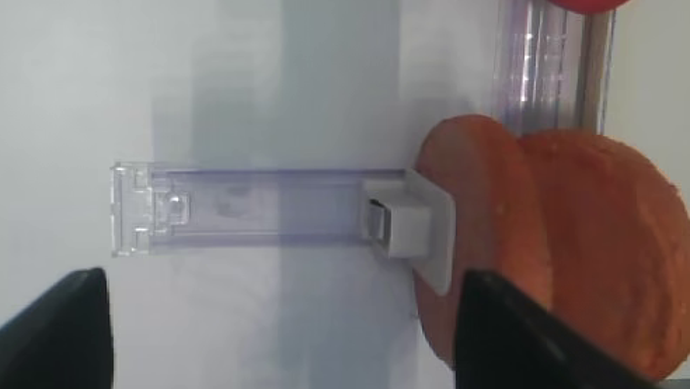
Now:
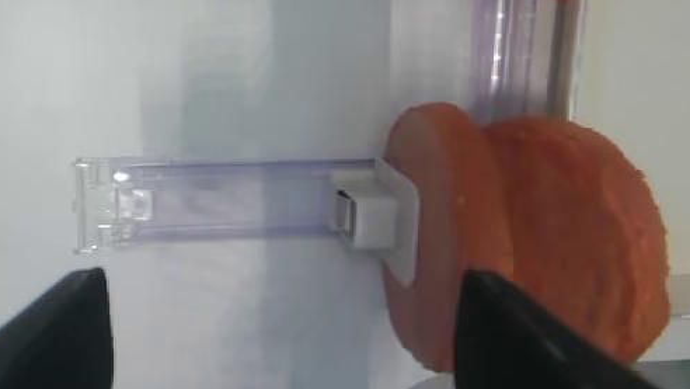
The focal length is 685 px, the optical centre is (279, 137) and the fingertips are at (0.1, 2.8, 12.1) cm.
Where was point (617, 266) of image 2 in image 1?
[652, 279]
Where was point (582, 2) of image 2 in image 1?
[611, 20]
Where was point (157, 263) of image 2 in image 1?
[188, 267]
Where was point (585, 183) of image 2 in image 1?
[619, 195]
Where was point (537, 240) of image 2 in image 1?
[570, 252]
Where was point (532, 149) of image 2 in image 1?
[565, 162]
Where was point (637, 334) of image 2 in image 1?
[673, 348]
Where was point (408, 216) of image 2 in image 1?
[443, 226]
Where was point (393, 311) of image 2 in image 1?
[424, 320]
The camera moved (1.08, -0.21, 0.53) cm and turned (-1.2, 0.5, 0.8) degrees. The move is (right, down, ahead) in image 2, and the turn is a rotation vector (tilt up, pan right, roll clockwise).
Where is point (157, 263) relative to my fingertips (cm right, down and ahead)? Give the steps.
In image 1: (188, 267)
Lens distortion: small
Without the rotation = (188, 267) rotated by (1.2, -0.5, -0.8) degrees = (184, 254)
Disparity in x = 184 - 157 = 27 px
Pixels from centre = 184 - 279 = -95 px
Depth = (focal length * move right - pixels from centre * move ahead) / disparity = (685 * 1.08 - (-95) * 0.53) / 27 = (739.8 - (-50.35)) / 27 = 790.15 / 27 = 29.3 cm
Right of the camera = (x - centre x) * depth / focal length = (157 - 279) * 29.3 / 685 = -5.2 cm
Down from the camera = (y - centre y) * depth / focal length = (263 - 137) * 29.3 / 685 = 5.4 cm
Offset = (right, down, depth) - fingertips = (-5.2, 5.4, 29.3) - (0.1, 2.8, 12.1) = (-5.3, 2.6, 17.2) cm
Would the fingertips close on that exact spot? no
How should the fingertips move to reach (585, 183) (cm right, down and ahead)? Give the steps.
In image 1: (619, 195)
Lens distortion: small, but there's too little parallax to triangulate reliably
Depth by eye ~ 22.8 cm
Right of the camera = (x - centre x) * depth / focal length = (585 - 279) * 22.8 / 685 = 10.2 cm
Down from the camera = (y - centre y) * depth / focal length = (183 - 137) * 22.8 / 685 = 1.5 cm
Offset = (right, down, depth) - fingertips = (10.2, 1.5, 22.8) - (0.1, 2.8, 12.1) = (10.1, -1.3, 10.7) cm
Would the fingertips close on that exact spot? no
